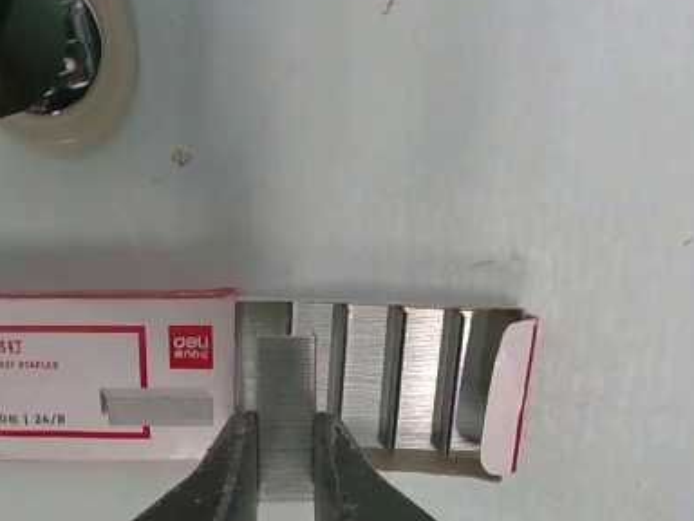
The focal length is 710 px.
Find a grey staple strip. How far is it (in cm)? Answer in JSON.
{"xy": [286, 404], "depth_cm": 15.6}
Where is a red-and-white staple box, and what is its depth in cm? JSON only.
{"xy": [87, 375], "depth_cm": 15.9}
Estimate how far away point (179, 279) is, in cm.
16.4
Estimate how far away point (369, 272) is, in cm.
16.3
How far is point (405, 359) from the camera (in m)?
0.162
